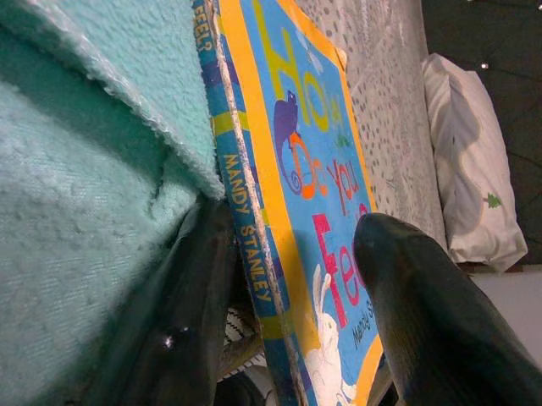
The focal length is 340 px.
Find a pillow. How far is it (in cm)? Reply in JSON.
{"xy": [484, 234], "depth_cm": 93.6}
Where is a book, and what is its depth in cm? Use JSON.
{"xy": [290, 154], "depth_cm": 13.4}
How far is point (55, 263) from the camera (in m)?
0.06
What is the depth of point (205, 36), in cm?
9.9
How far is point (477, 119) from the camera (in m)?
0.91
